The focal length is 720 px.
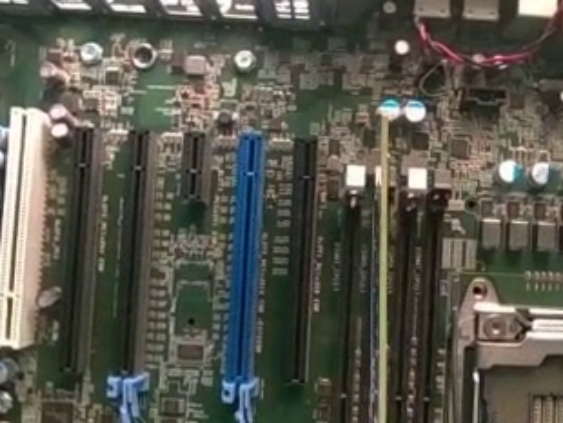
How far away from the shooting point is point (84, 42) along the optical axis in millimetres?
282

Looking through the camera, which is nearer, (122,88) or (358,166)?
(358,166)

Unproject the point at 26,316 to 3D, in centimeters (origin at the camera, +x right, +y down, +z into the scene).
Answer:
(-9.1, 3.8, 26.6)

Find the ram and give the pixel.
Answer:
(385,311)

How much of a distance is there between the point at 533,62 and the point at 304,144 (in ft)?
0.312

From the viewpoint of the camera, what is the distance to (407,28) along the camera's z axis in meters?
0.273

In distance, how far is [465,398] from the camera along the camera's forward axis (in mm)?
262

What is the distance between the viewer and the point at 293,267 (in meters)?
0.266

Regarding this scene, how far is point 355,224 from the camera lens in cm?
26.9

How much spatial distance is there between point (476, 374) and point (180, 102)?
0.151m

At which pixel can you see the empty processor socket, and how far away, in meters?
(551, 402), 0.260 meters

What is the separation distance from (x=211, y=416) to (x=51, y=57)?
14.9 centimetres

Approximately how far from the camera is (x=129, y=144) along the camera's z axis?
272 mm

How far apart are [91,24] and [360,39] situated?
104mm

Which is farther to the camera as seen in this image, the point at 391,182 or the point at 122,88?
the point at 122,88

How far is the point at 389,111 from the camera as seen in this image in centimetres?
26.4

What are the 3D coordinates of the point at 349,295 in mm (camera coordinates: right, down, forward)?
(26, 31, 267)

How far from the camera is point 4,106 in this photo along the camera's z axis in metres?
0.282
